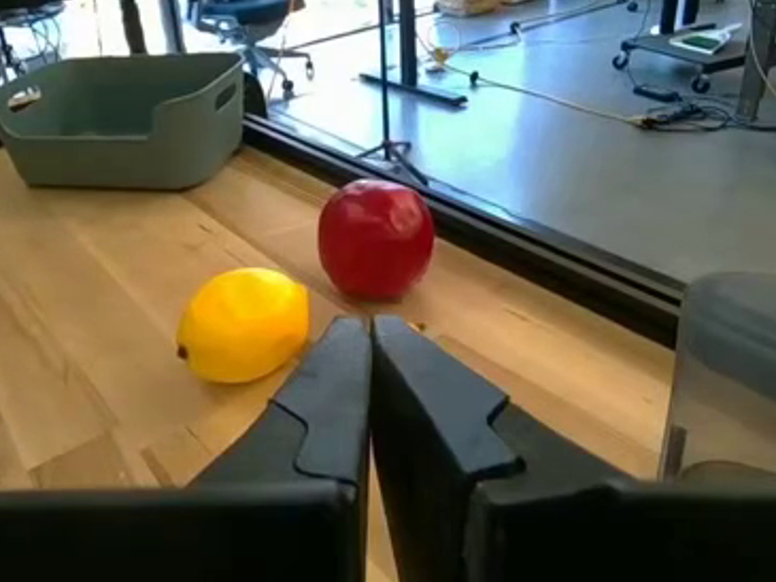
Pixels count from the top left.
Q1. Still short of the red fruit @ (x=377, y=234) after the jaws advance 15 centimetres straight ahead? Yes or no?
A1. yes

Q2. At what distance from the camera does the yellow fruit @ (x=245, y=319) appear? A rough figure will do. Write numbers in words.
A2. thirty-two centimetres

Q3. Is the yellow fruit @ (x=245, y=319) left or right of the gripper, and by how much? A rough figure will do. Write numbers in words.
A3. four centimetres to the left

